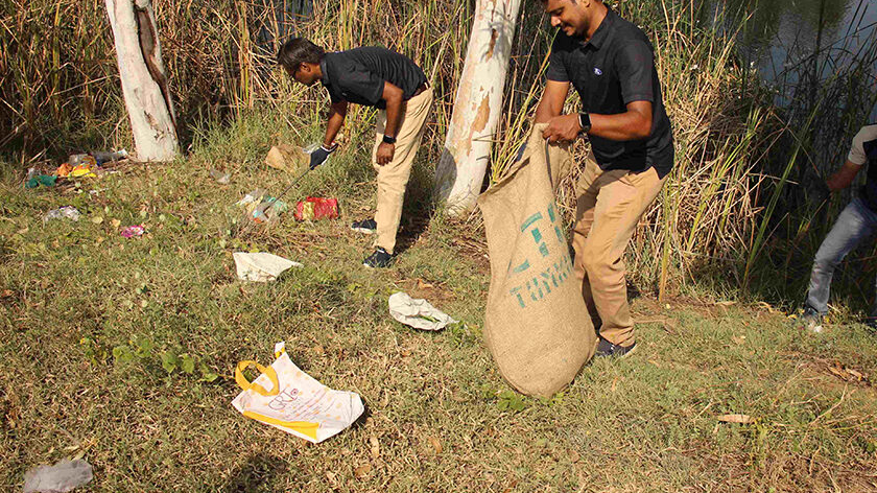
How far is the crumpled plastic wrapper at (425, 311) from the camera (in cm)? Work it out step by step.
Edge pixels: (388, 300), (455, 322)
Actual span ≈ 36.6 cm
Span in the image = √((455 - 388)² + (322 - 300)²) = 71 px
Focal length ≈ 800 px
Depth = focal length · actual span / span in the image = 800 · 36.6 / 71 = 412.4 cm
